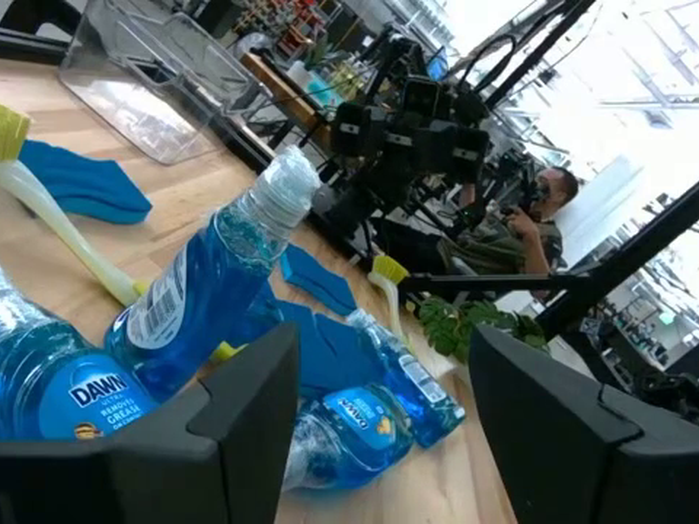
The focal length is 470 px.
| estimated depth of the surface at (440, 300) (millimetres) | 747 |
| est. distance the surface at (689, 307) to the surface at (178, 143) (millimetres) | 4475 |
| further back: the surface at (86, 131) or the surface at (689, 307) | surface at (689, 307) |
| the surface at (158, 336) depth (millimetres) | 251 |
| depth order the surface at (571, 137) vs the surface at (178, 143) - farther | surface at (571, 137) |
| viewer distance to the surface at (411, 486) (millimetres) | 414 |
